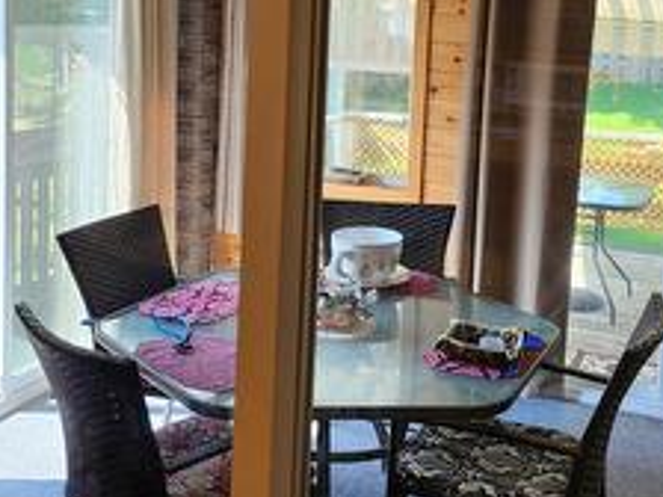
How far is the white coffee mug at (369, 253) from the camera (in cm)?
270.7
